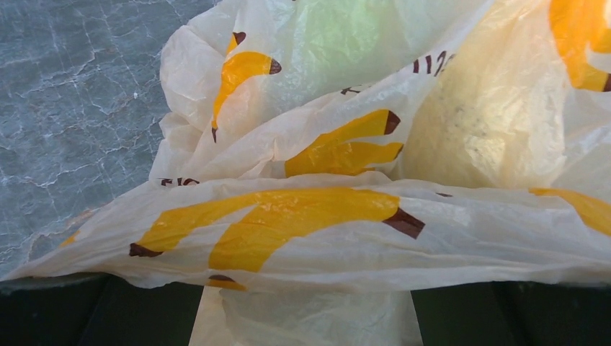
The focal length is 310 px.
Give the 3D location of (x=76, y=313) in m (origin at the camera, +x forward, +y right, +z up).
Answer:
(0.059, -0.045, -0.027)

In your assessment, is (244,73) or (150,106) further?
(150,106)

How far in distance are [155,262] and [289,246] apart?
1.22 inches

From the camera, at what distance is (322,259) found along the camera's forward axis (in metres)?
0.07

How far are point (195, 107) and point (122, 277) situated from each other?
0.11m

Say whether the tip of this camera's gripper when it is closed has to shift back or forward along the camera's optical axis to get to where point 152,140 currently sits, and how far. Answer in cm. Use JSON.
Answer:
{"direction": "forward", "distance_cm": 4.9}

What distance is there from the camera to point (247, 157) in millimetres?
115

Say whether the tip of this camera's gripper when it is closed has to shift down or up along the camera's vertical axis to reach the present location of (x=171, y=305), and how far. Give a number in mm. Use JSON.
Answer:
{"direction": "down", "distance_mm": 24}

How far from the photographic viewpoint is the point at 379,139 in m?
0.11

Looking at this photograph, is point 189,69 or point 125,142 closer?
point 189,69

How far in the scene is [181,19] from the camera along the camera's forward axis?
0.654ft

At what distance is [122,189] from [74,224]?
0.04 meters

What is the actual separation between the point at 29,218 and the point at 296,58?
7.88 inches

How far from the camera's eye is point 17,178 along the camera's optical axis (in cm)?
19.8

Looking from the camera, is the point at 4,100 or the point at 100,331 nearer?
the point at 100,331

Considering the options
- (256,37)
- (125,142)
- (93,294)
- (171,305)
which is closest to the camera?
(93,294)

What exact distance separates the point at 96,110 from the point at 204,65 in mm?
93

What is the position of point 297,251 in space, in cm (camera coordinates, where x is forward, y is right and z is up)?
(6.9, -0.3, -1.7)

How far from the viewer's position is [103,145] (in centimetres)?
19.8

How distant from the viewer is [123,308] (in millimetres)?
74

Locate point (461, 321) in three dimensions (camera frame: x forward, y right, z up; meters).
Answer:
(0.086, 0.042, -0.041)

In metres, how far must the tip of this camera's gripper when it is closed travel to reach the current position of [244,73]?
0.07

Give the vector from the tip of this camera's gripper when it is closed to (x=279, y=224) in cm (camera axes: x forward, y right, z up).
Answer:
(-7.8, -0.5, 0.7)

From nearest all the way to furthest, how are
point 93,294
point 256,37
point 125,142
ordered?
point 93,294 → point 256,37 → point 125,142

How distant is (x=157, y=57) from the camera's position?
0.653 ft

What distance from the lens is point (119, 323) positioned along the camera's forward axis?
0.236 ft

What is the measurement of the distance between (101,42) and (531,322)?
25.3 centimetres
